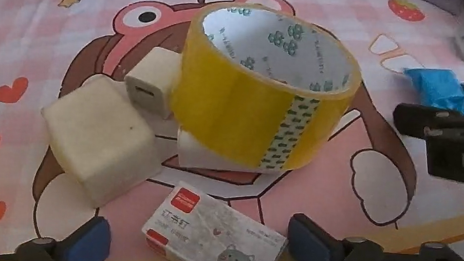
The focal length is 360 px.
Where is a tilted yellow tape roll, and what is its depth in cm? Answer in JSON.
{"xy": [264, 96], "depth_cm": 13.3}
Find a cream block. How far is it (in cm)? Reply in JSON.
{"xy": [99, 143], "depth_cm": 15.6}
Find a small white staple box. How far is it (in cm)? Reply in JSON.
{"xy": [213, 248], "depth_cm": 14.0}
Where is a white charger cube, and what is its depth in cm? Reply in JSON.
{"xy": [152, 89], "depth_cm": 18.3}
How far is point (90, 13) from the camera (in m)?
0.270
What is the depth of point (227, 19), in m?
0.178
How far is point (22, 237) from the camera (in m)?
0.156
